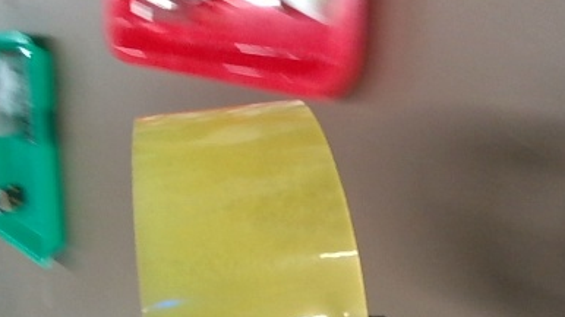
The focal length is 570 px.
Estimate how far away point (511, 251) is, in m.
0.327
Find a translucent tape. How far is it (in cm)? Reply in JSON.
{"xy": [249, 266], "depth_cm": 11.7}
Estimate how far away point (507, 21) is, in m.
0.311
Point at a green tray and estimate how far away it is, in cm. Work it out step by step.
Pixel: (40, 208)
Opposite edges: (8, 32), (24, 253)
Apparent size = √((24 - 8)² + (253 - 32)²) = 222 px
Actual size ≈ 33.2 cm
Depth = focal length × actual size / apparent size = 570 × 33.2 / 222 = 85.2 cm
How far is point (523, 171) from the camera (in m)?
0.315
